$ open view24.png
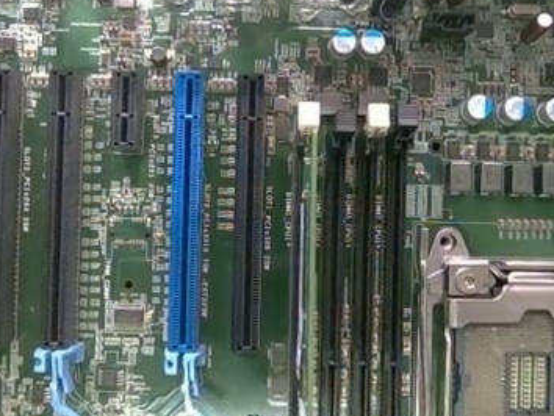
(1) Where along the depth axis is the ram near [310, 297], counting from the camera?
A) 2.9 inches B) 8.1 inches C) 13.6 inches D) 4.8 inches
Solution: B) 8.1 inches
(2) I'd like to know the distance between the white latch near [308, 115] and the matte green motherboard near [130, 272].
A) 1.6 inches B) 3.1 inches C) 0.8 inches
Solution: B) 3.1 inches
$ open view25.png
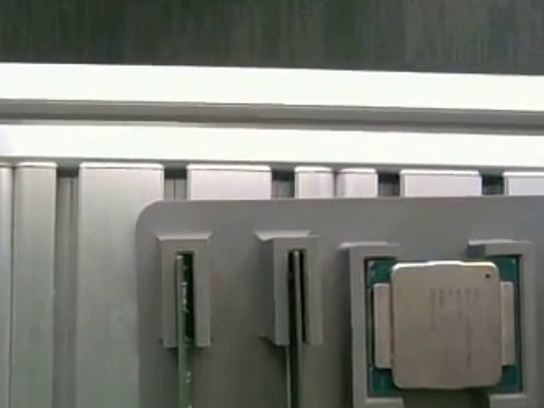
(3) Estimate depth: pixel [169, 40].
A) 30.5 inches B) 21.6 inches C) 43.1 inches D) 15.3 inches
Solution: C) 43.1 inches
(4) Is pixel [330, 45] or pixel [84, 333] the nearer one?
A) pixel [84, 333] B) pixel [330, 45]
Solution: A) pixel [84, 333]
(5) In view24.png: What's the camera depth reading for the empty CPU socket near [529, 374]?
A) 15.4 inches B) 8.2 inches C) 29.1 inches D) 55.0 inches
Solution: B) 8.2 inches
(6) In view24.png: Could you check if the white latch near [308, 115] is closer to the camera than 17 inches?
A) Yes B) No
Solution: A) Yes
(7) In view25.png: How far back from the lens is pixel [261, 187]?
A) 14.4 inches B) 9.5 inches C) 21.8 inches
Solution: B) 9.5 inches
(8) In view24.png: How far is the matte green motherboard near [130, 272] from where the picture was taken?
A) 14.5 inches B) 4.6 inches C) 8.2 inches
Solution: C) 8.2 inches
